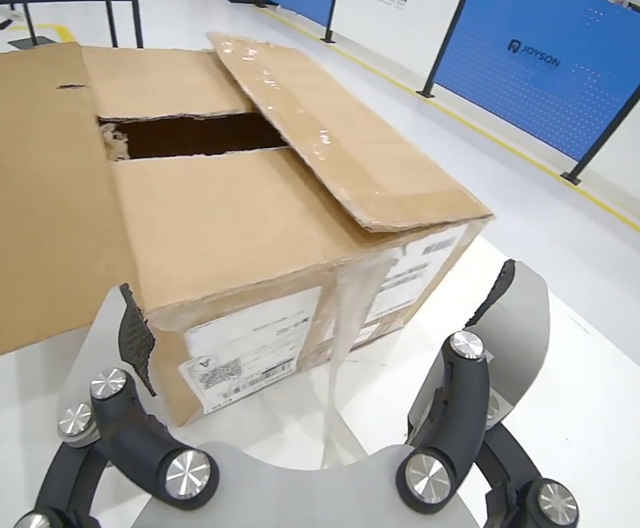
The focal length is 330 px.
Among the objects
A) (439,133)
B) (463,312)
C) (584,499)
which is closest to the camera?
(584,499)

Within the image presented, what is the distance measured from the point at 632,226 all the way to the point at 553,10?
1.561 meters

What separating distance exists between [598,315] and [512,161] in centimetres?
133.6

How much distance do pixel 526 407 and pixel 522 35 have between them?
9.479ft

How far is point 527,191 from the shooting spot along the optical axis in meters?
2.067

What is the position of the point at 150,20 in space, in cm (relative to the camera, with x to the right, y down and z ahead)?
(-144.8, -204.6, 263.1)

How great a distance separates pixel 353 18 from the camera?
3144 millimetres

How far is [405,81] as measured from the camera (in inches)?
117.12

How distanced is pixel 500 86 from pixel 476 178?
1.074 m

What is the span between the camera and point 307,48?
9.852 ft

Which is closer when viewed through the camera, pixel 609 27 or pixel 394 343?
pixel 394 343

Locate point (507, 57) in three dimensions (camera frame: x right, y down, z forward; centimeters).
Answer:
(139.7, -155.4, 235.6)

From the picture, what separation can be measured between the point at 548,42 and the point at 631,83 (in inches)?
24.00

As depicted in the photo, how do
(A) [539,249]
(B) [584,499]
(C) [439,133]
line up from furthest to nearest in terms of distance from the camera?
(C) [439,133] > (A) [539,249] > (B) [584,499]

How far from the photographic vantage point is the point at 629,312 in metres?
1.495

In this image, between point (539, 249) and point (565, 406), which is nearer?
point (565, 406)

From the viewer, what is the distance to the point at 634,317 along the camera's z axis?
148.2cm

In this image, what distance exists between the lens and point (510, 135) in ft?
8.434

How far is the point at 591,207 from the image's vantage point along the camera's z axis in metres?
2.137

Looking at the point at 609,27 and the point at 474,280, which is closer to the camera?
the point at 474,280

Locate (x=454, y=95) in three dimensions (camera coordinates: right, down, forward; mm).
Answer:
(1137, -1457, 2773)

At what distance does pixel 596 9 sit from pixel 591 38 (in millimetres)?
168

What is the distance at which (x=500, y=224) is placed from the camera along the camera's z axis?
172.5 centimetres
